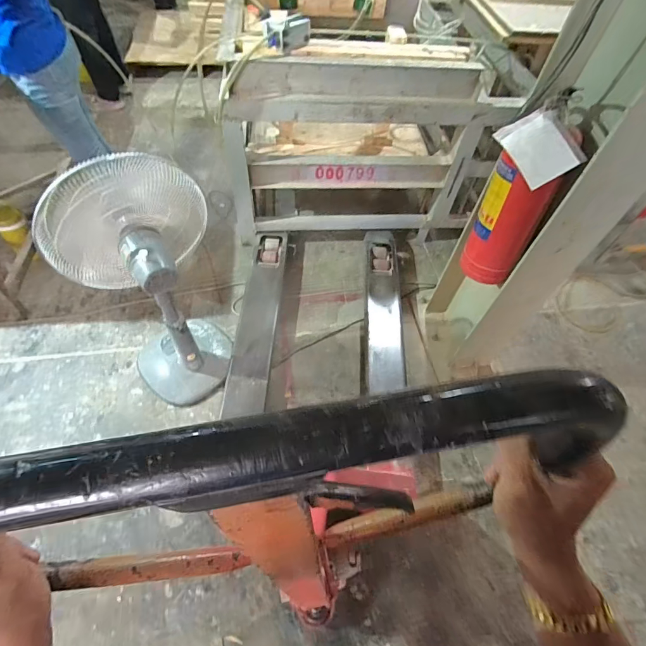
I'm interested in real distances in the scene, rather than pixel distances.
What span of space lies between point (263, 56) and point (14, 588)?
1.51 meters

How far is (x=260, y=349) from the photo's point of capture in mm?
1481

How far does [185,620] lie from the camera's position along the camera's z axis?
3.540ft

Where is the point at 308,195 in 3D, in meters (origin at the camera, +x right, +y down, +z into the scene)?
(-0.085, -0.725, 2.135)

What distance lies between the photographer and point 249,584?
1.11m

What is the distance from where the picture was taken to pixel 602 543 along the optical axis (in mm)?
1200

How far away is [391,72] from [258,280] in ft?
3.14

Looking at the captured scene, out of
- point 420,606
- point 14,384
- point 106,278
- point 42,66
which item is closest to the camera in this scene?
point 106,278

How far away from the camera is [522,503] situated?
0.820 feet

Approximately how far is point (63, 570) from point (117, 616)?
1115 mm

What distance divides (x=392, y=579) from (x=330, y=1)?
2435 mm

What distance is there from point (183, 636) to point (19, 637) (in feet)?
3.64

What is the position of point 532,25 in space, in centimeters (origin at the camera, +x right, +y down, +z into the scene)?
(86.8, -123.3, 155.9)

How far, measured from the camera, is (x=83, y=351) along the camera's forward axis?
60.01 inches

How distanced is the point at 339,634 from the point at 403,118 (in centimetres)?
177.7

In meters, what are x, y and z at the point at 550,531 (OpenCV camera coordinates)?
(0.151, 0.139, 0.250)

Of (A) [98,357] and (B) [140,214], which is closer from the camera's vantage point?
(B) [140,214]

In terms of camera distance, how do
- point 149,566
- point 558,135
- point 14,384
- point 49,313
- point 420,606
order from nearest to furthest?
1. point 149,566
2. point 558,135
3. point 420,606
4. point 14,384
5. point 49,313

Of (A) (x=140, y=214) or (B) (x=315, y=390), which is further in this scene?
(B) (x=315, y=390)

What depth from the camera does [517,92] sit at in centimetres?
165.5

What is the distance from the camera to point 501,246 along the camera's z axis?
1089mm

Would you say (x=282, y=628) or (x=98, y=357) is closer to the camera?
(x=282, y=628)

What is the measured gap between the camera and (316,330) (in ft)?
5.35
